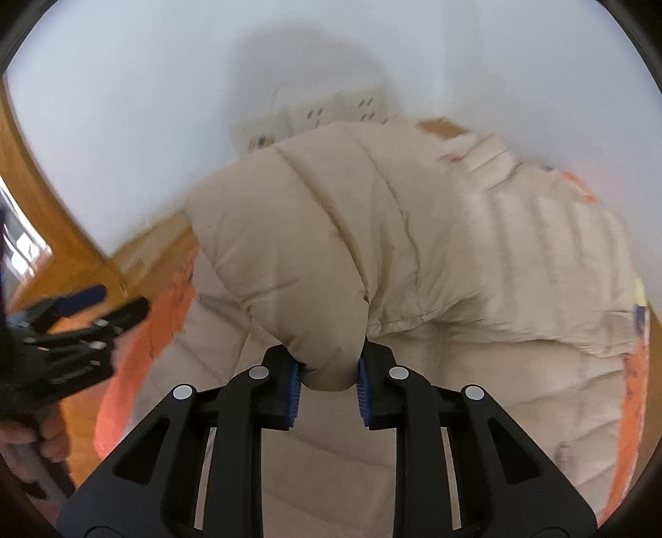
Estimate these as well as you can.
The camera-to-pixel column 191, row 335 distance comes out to 17.8 cm.
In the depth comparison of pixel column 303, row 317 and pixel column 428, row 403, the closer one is pixel column 428, row 403.
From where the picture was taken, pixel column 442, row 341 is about 14.5 cm away.
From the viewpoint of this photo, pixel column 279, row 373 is 8.0 cm away.
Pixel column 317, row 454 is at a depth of 11.6 cm.
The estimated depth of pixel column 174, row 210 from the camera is 40.7 cm.
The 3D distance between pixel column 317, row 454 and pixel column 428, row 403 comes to 9.3 cm.
